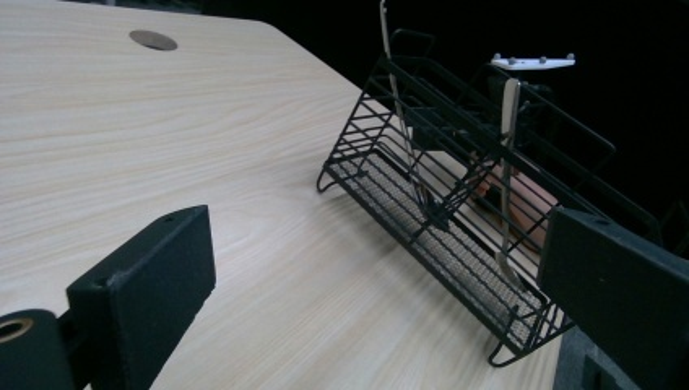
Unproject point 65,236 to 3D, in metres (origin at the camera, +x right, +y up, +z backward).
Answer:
(-0.157, -0.023, -0.197)

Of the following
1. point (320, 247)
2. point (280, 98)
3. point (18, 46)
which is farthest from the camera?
point (280, 98)

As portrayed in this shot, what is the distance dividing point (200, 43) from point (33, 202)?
320 mm

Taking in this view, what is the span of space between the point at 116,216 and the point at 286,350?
134 mm

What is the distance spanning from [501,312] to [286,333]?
179 millimetres

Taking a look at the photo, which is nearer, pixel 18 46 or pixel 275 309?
pixel 275 309

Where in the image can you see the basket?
(454,202)

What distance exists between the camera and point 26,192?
8.17 inches

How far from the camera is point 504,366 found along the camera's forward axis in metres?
0.25

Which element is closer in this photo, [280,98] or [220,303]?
[220,303]

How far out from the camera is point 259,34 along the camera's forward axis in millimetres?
561

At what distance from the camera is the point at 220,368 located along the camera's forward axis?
7.02 inches

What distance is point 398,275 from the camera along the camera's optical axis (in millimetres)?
280

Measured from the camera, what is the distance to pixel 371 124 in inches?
18.53

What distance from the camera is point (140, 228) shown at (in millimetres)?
220

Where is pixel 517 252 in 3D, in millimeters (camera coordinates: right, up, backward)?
(182, -60, -370)

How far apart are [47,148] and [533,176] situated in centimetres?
30.9

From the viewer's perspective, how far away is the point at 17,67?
284 mm
